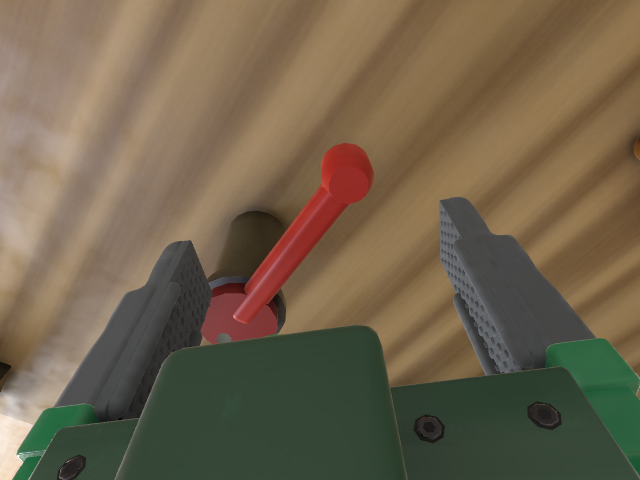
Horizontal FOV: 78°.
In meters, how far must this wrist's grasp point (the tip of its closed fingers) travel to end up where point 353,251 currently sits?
0.122

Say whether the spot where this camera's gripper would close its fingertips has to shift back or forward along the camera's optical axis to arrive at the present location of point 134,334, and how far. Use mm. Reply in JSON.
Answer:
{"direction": "back", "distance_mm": 46}

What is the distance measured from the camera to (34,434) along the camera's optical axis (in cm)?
8.6

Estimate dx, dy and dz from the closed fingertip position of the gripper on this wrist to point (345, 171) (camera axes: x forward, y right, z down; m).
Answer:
(-0.003, 0.011, -0.031)

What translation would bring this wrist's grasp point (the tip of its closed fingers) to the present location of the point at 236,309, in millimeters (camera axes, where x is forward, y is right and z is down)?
(36, -40, 30)

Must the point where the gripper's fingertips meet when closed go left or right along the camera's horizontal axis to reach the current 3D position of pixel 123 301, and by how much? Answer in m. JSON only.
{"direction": "left", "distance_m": 0.061}

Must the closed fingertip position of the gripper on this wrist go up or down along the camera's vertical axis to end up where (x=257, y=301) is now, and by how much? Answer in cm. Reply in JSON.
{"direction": "down", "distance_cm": 2.5}

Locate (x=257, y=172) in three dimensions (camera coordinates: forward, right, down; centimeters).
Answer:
(24.6, -3.9, -4.2)

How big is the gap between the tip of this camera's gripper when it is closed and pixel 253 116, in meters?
0.109

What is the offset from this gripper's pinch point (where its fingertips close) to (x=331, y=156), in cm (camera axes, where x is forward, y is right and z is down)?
(0.4, 0.5, -3.8)

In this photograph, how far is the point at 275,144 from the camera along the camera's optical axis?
0.237m

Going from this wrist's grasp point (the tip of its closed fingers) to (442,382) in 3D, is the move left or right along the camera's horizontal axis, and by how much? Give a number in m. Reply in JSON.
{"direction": "right", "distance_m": 0.022}

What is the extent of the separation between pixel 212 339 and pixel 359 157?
0.390ft

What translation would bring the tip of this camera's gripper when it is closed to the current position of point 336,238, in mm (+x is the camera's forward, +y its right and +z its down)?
(114, 12, -5)

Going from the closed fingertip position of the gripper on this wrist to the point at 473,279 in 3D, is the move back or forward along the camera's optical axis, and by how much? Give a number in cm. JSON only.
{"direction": "back", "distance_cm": 4.9}

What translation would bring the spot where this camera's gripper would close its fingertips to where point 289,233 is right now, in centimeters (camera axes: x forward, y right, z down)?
(1.6, -1.3, -0.7)

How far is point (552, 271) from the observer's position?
0.949 feet

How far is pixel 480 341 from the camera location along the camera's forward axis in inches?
4.61
